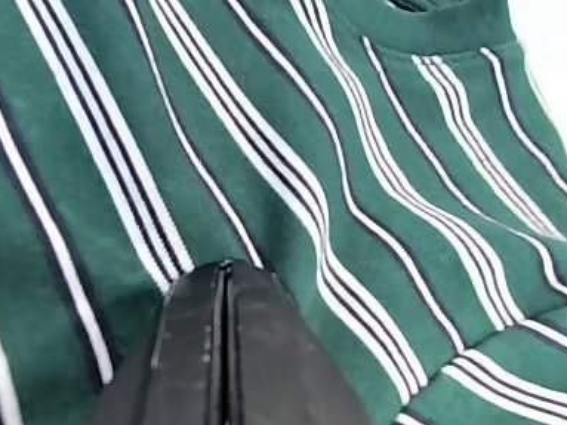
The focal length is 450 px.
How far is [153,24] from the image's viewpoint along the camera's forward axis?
0.394ft

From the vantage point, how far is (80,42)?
4.12 inches

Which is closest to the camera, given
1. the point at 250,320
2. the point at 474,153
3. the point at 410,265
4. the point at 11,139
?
the point at 250,320

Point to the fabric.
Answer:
[396,205]

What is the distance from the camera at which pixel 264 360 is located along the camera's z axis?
0.063 metres

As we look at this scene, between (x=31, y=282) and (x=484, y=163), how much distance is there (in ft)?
0.509

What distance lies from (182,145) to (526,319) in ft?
0.346

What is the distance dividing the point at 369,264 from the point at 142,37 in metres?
0.083

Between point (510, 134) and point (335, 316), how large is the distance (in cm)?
12.1

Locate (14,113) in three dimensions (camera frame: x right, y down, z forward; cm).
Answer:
(-5.8, -2.1, 9.3)

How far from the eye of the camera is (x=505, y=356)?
0.395 feet

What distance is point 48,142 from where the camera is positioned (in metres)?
0.093

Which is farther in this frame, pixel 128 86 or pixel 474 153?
pixel 474 153

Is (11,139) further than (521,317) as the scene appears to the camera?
No

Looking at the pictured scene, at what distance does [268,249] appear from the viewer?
0.342ft

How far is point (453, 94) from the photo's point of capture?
184 millimetres

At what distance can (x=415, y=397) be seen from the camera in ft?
0.351

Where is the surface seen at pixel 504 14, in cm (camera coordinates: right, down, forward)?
(9.1, -8.2, 19.8)
